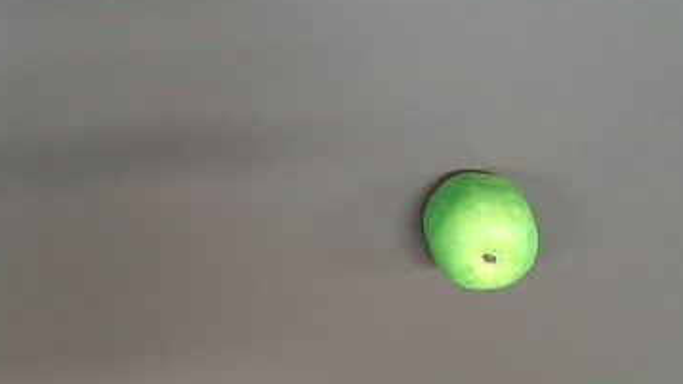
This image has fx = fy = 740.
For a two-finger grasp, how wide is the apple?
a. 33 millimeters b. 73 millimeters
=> b
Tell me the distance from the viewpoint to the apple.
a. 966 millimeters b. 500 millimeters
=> b
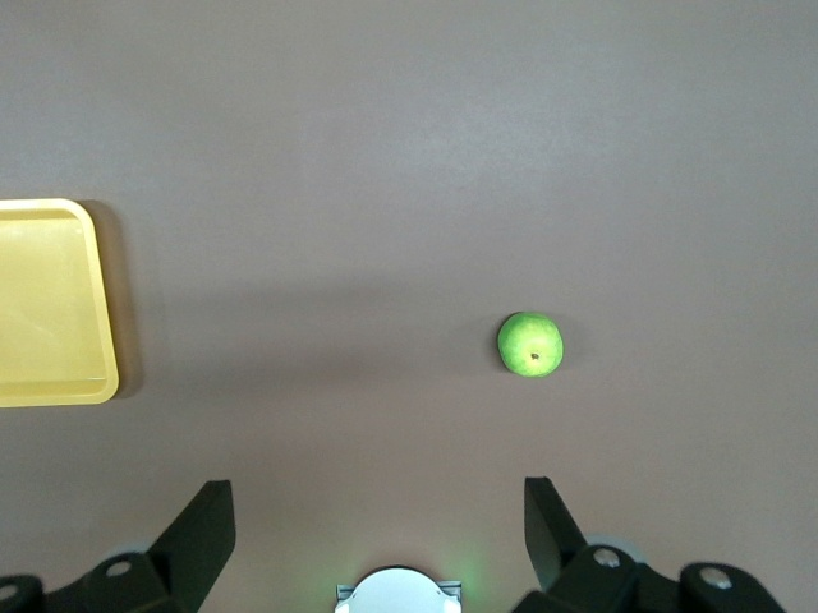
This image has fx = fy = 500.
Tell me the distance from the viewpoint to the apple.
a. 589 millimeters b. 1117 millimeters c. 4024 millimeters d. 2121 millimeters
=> a
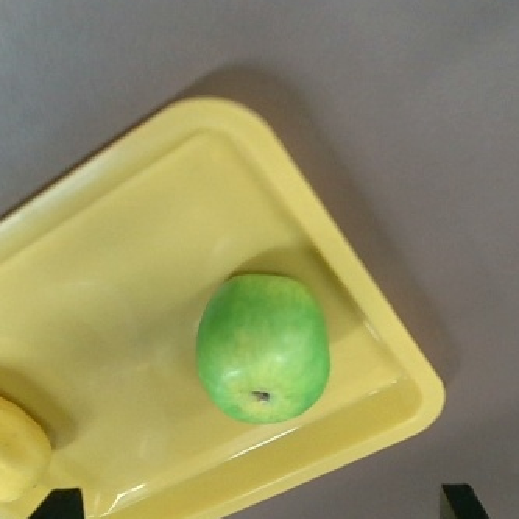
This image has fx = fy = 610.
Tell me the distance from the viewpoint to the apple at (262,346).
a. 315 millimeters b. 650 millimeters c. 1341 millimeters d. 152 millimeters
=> a
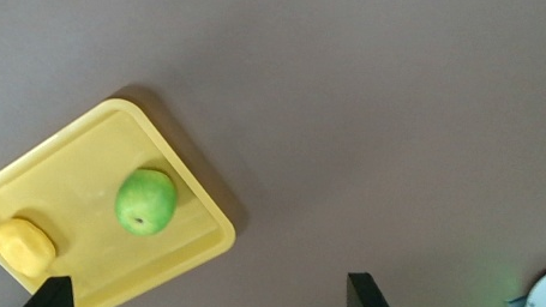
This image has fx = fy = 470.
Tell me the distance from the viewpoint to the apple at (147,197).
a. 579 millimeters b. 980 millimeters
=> a
